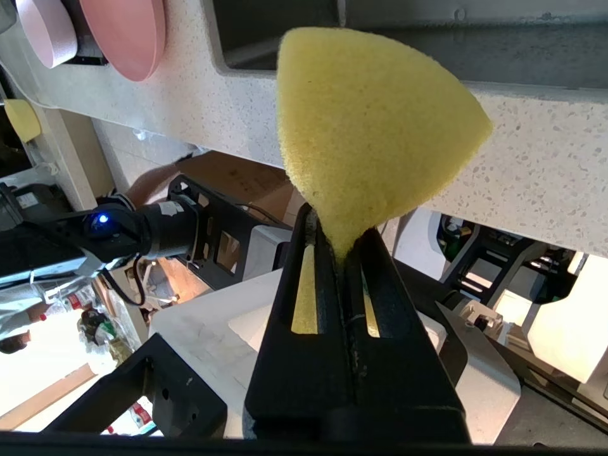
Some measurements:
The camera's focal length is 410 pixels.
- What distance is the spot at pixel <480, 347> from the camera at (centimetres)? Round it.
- It's 41 centimetres away.
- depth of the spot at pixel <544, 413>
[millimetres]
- Around 360 millimetres.
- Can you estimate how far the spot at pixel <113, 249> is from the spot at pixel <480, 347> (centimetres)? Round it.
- Approximately 47 centimetres.
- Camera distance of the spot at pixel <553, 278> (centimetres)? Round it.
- The camera is 105 centimetres from the spot at pixel <553, 278>.
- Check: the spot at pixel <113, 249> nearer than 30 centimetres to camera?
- no
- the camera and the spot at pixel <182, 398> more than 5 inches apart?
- yes
